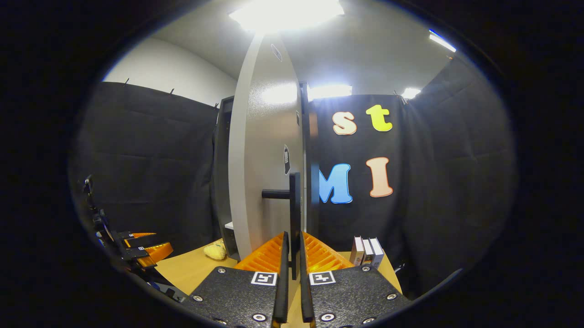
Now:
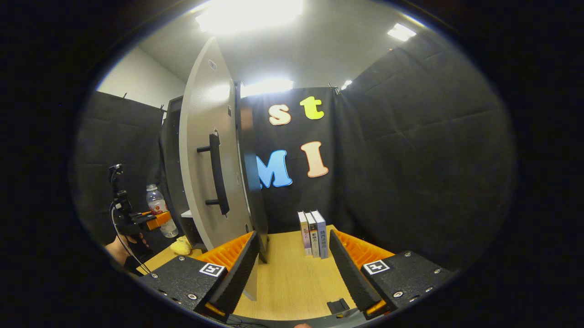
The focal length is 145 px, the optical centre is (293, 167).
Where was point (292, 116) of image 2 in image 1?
[357, 126]
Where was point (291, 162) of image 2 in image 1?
[354, 178]
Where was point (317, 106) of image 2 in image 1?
[385, 117]
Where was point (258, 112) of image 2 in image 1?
[322, 119]
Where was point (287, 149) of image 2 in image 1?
[351, 163]
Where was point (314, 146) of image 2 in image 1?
[380, 162]
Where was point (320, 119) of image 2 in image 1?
[389, 131]
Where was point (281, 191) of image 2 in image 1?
[339, 208]
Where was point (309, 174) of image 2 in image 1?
[372, 193]
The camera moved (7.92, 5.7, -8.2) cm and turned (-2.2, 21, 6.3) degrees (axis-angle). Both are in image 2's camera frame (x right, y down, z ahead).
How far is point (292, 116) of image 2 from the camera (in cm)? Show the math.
Same point in image 1: (357, 126)
Lens distortion: too large to triangulate
Depth by eye ≈ 106.8 cm
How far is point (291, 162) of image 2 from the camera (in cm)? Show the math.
Same point in image 1: (354, 178)
Lens distortion: small
Corrected for the turn = (354, 178) rotated by (2.2, -21, -6.3) degrees = (298, 168)
Disparity in x = 298 − 291 = 7 px, too small to triangulate
Depth by eye ≈ 101.6 cm
